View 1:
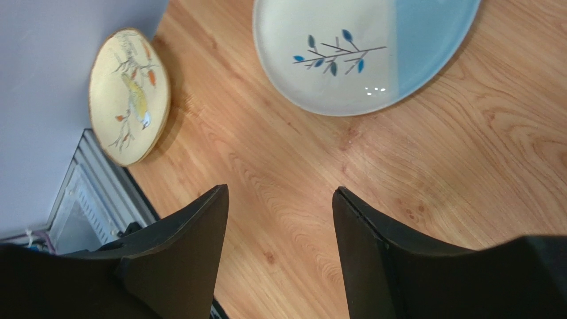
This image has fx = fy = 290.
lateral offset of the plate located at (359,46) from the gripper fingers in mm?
Right 74 mm
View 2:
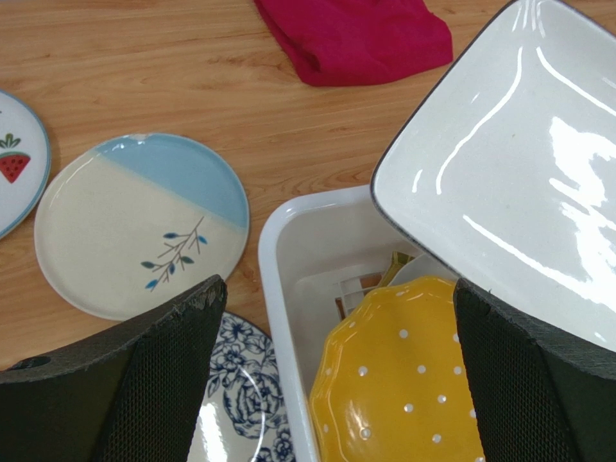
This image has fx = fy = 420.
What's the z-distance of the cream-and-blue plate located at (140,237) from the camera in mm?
About 428 mm
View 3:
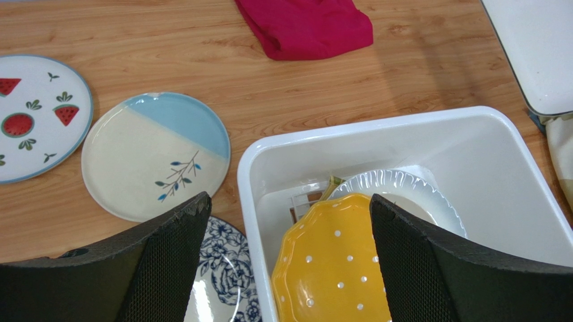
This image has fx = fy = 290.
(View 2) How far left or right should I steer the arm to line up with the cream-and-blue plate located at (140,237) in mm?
Left 206 mm
